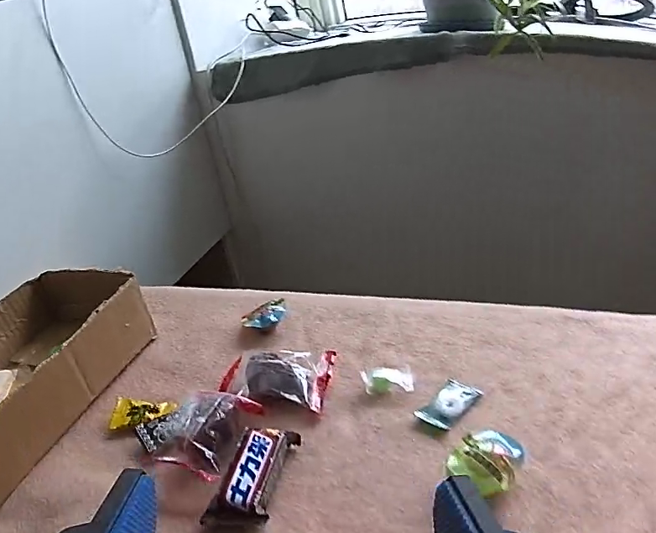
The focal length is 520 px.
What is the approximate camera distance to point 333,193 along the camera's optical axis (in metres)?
0.90

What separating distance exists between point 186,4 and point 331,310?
689mm

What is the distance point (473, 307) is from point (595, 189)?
0.46m

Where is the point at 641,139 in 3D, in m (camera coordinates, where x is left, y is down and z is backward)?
(-0.474, -0.209, -0.668)

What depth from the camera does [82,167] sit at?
0.65 metres

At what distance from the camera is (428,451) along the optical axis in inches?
11.66

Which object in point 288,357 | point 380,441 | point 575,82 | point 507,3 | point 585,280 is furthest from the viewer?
point 585,280

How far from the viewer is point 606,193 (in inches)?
28.77

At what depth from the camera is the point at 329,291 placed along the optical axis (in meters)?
1.01

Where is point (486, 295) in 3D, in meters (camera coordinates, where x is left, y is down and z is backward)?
(-0.283, 0.046, -0.897)

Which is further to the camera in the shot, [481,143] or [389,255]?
[389,255]

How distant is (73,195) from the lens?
0.64 m

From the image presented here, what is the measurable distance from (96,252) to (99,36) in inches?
12.77

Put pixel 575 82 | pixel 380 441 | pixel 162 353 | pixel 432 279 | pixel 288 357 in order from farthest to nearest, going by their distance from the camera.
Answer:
1. pixel 432 279
2. pixel 575 82
3. pixel 162 353
4. pixel 288 357
5. pixel 380 441

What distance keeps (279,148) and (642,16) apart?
1.01m

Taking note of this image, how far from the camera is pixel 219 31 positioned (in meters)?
0.93

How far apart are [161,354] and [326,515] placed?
0.23 meters

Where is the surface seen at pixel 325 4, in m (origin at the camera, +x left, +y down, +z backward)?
(-0.003, -0.793, -1.418)

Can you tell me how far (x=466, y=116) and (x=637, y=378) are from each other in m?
0.54

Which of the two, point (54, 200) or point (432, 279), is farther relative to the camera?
point (432, 279)

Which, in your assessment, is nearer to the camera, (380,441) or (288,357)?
(380,441)

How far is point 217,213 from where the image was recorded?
3.161 ft

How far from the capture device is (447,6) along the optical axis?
735 millimetres
